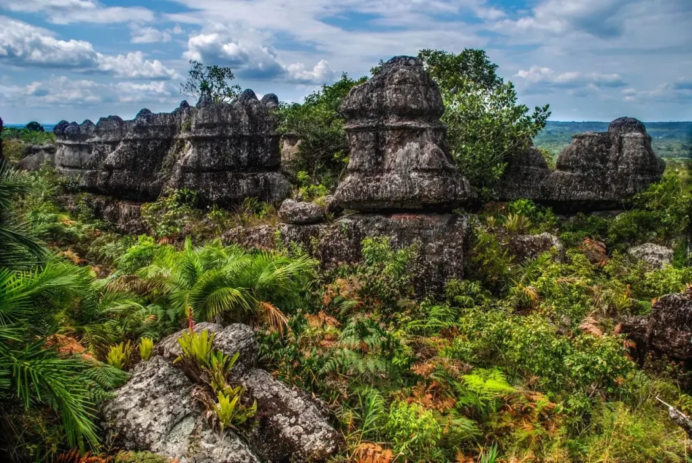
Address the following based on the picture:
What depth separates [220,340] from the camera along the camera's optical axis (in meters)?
6.27

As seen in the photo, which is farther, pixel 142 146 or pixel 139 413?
pixel 142 146

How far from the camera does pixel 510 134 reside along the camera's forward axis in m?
12.8

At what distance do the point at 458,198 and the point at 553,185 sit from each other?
15.6 feet

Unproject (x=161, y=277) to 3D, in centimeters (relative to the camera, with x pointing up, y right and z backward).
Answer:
(-74, -294, -829)

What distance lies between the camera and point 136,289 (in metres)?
8.12

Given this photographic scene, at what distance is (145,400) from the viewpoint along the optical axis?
5570 mm

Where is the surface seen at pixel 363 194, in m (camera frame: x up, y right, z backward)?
(0.69, 0.32, -9.68)

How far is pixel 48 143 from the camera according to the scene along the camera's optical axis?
27297 millimetres

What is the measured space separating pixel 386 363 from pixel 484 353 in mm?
1374

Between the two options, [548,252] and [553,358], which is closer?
[553,358]

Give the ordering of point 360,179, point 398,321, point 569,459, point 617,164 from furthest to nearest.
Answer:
point 617,164 > point 360,179 > point 398,321 > point 569,459

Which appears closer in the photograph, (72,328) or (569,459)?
(569,459)

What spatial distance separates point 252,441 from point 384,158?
5919 mm

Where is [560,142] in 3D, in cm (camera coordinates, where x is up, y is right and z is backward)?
(591, 1428, -3459)

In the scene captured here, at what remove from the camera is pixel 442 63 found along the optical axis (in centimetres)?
1655

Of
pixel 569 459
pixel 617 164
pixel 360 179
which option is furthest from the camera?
pixel 617 164

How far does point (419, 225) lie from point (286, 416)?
4.68m

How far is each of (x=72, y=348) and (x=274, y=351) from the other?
2.40 m

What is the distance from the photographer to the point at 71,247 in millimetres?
11664

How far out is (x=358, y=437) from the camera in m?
5.80

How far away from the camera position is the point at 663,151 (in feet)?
69.2

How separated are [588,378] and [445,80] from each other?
11465 mm
